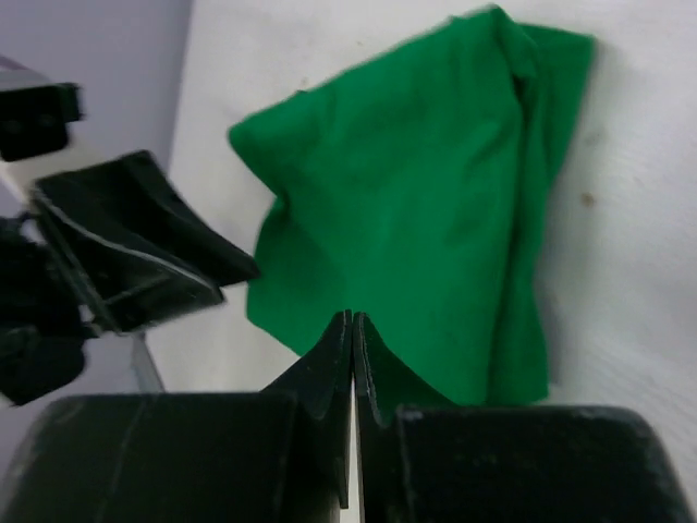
Weighing the cloth seen at [425, 218] against the surface at [546, 228] for camera distance, the nearer is the surface at [546, 228].
As the crow flies, the cloth seen at [425, 218] to the surface at [621, 307] is 10.5 centimeters.
Comparing the surface at [368, 361] and the surface at [166, 335], the smaller distance from the camera belongs to the surface at [368, 361].
Measured from the camera, the closer of the surface at [634, 132] and the surface at [23, 80] is the surface at [634, 132].
From the camera's viewpoint, the farther of the surface at [621, 307] and the surface at [341, 41] is the surface at [341, 41].
